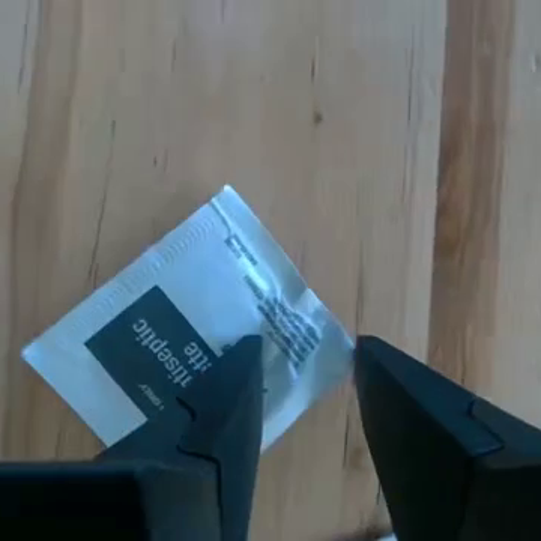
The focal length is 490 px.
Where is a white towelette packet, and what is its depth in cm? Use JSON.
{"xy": [211, 290], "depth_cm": 10.0}
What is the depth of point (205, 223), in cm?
10.0
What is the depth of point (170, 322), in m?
0.099
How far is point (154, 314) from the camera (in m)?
0.099
